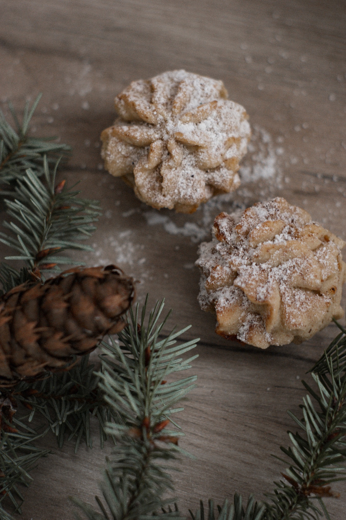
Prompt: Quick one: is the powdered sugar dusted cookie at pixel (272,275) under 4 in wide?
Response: Yes.

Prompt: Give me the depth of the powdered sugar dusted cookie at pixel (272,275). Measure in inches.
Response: 8.3 in.

